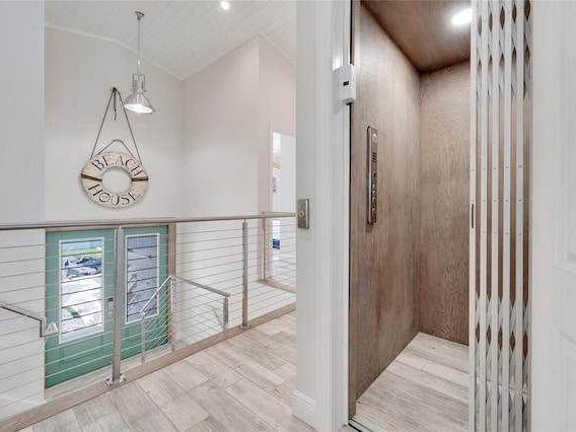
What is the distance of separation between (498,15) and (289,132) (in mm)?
3098

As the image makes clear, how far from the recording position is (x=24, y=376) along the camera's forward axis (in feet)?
6.73

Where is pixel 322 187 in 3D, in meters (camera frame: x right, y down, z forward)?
(0.15, -0.12, 1.15)

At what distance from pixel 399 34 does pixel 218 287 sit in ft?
11.5

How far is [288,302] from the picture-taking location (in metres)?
3.36

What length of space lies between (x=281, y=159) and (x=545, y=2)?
383 cm

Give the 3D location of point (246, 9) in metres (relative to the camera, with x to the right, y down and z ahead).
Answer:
(-0.45, -2.32, 3.06)

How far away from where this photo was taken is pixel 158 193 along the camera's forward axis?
4477 mm

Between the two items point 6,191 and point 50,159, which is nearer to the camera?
point 6,191

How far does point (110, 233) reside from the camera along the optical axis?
4037 millimetres

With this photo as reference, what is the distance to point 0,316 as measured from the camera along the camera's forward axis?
1.95 meters

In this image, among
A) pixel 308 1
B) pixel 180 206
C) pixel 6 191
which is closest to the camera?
pixel 308 1

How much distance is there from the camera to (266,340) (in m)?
2.04

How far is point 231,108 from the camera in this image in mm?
3801

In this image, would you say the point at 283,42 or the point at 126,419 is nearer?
the point at 126,419

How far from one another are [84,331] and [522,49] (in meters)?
5.14

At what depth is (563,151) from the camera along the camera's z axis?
54 centimetres

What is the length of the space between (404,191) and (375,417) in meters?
1.26

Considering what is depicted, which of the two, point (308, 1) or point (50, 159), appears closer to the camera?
point (308, 1)

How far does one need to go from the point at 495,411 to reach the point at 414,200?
1.29m

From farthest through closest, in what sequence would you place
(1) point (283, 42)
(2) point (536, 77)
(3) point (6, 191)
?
1. (1) point (283, 42)
2. (3) point (6, 191)
3. (2) point (536, 77)

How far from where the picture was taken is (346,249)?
119 cm

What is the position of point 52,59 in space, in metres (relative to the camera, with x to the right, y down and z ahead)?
(-3.01, -2.01, 3.60)
